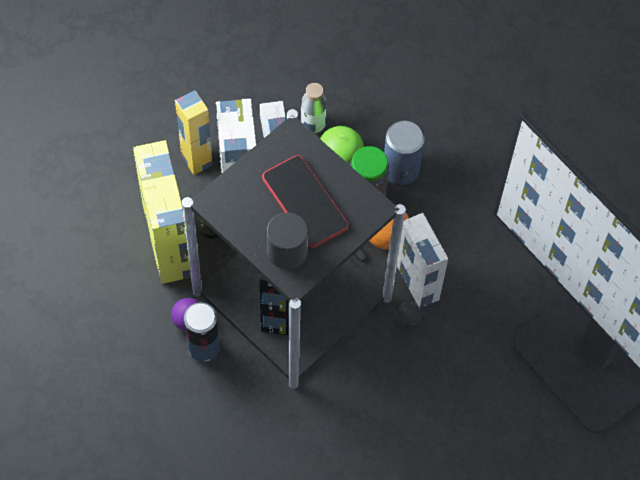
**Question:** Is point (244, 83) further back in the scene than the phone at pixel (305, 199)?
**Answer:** yes

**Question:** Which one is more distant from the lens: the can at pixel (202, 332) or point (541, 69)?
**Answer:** point (541, 69)

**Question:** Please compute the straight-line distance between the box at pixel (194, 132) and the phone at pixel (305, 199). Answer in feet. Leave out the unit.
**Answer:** 1.2

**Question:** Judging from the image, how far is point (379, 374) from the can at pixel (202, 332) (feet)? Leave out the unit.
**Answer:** 1.0

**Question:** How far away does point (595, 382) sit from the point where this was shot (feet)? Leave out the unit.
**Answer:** 8.7

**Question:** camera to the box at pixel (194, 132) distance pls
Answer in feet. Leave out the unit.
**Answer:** 8.8

